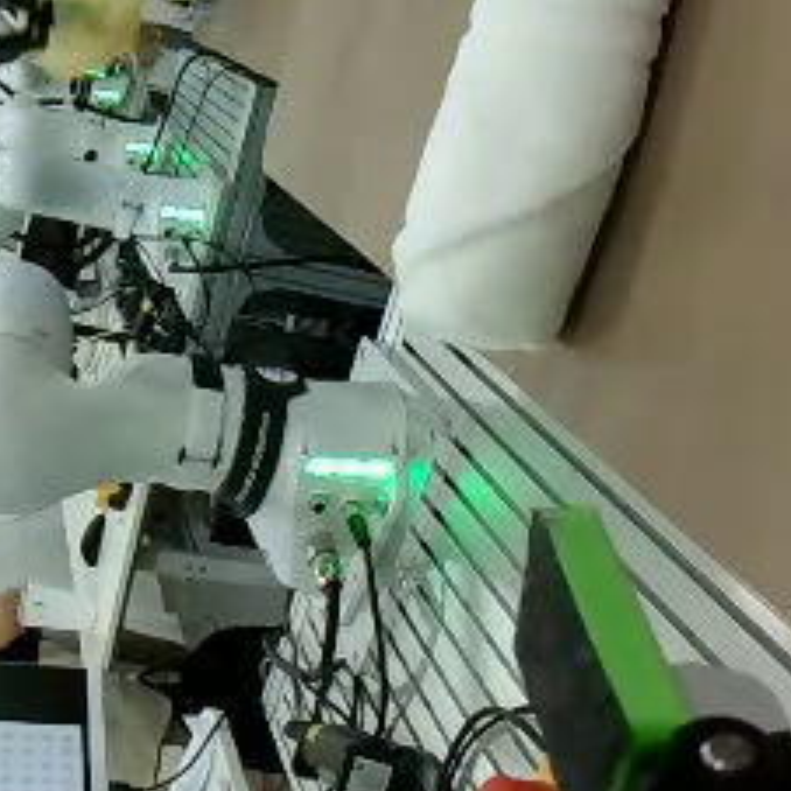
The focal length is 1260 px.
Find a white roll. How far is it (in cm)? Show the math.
Location: (547, 78)
Edges: (450, 74), (636, 136)
Span in the image = √((636 - 450)² + (136 - 74)²) = 196 px
Physical span ≈ 8.5 cm
Depth = focal length × physical span / span in the image = 1260 × 8.5 / 196 = 54.6 cm
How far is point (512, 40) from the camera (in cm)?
51.6
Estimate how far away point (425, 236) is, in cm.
53.2
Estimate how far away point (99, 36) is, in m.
0.764
